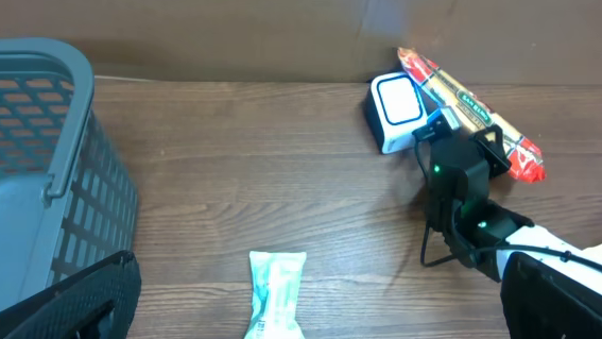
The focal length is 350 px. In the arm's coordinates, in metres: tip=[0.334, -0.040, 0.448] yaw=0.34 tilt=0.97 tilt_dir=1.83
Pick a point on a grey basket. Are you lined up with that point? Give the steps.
Grey basket: pixel (56, 197)
Spot straight below the gripper: (280, 325)
Gap right in the picture ≈ -0.202 m
Gap up in the picture ≈ 0.088 m
Picture right, in the arm's axes = (cos(yaw), sin(yaw)) = (cos(0.34), sin(0.34)) = (0.943, 0.333)
Picture up, in the arm's axes = (-sin(yaw), cos(yaw)) = (-0.333, 0.943)
Move = gap right × picture right + gap up × picture up = -0.202 × (0.943, 0.333) + 0.088 × (-0.333, 0.943) = (-0.220, 0.016) m
Goal = tip + move = (0.334, -0.040) + (-0.220, 0.016) = (0.114, -0.024) m
Distance to move = √((-0.220)² + 0.016²) = 0.221 m
Lined up (within 0.02 m)? 0.221 ≥ 0.02, so no
